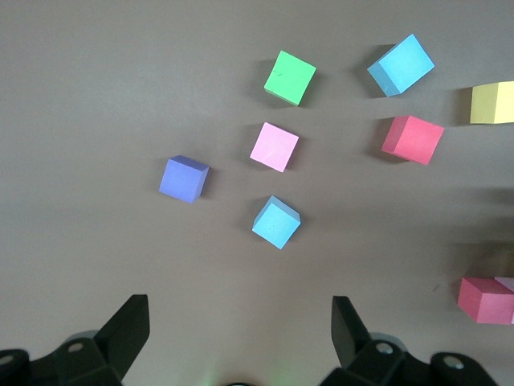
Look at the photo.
To tap the green cube at [291, 74] on the edge farthest from the gripper, which edge should the gripper aim for, left or right as seen by the camera? -> right
If the camera were centred on the pink block at [413, 138] and should pan to centre the green cube at [291, 74], which pan direction would be an error, left or right? -> right
Which way should the pink block at [413, 138] slide to reach the farther side edge of the photo, right or left? -> left
If a level laser beam moves downward across the image from its top, which of the pink block at [413, 138] or the green cube at [291, 74] does it cross first? -> the green cube
